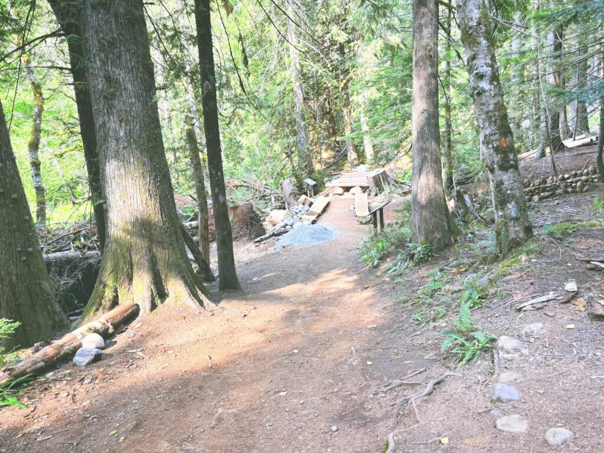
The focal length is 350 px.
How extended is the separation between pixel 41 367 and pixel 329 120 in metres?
25.3

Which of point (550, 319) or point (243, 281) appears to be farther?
point (243, 281)

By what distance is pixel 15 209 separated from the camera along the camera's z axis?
199 inches

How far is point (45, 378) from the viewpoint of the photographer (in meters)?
4.00

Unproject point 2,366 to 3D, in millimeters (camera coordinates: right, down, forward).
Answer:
(-3453, 1613, 3990)

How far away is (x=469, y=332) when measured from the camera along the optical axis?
3723 mm

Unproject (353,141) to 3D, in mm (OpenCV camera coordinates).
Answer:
(3578, -5910, 24031)

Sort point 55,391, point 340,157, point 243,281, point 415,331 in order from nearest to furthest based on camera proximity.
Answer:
point 55,391 < point 415,331 < point 243,281 < point 340,157

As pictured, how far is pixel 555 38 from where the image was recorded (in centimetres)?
1102

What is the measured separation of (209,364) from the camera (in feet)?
15.1

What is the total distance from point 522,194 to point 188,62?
23.6 ft

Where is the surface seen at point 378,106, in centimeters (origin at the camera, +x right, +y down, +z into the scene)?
(248, -387, 1119)

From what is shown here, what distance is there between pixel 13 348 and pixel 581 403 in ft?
20.3

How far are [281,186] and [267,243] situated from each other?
557 cm

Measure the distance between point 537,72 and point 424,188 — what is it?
4.23m

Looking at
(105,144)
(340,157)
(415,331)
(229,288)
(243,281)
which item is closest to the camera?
(415,331)

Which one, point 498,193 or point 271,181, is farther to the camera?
point 271,181

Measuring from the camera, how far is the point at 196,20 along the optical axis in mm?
7516

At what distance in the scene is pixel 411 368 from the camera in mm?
3691

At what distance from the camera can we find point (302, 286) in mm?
8664

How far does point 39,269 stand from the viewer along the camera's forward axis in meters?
5.22

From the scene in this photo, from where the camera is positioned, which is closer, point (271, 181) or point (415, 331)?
point (415, 331)

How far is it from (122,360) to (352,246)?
8813mm
